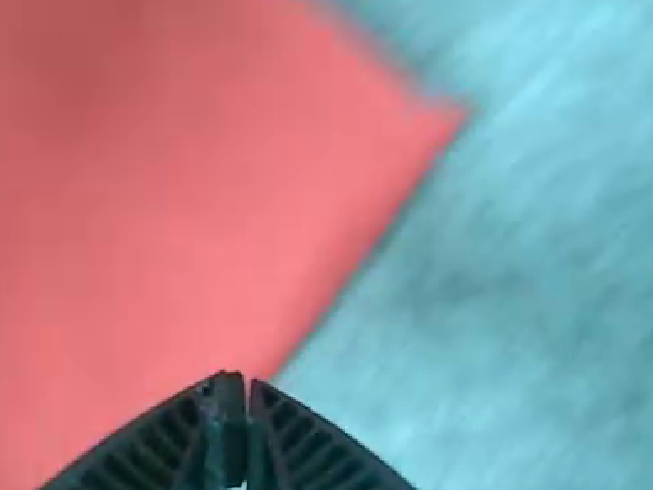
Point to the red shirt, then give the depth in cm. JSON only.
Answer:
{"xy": [26, 187], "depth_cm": 17.6}

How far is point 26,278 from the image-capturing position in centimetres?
18.0

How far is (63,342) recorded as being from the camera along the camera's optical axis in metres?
0.184

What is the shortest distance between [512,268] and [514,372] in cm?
2.7

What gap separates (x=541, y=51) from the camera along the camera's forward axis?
0.598 ft

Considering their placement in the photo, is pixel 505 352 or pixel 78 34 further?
pixel 505 352

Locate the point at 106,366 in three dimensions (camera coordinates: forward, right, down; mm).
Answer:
(186, -55, 30)

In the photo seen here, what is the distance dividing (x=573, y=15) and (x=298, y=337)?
10.0 cm

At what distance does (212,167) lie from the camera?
179 mm

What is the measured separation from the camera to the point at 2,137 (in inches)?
6.84

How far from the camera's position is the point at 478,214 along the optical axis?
0.617ft

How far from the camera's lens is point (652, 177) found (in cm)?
19.0

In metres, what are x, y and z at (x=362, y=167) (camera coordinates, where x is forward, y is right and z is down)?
(0.183, 0.009, -0.019)

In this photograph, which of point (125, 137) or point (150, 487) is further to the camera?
point (125, 137)

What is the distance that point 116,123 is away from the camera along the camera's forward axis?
17.6 cm

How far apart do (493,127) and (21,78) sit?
0.363 feet

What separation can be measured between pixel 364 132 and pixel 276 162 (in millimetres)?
22

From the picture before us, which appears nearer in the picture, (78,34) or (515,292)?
(78,34)
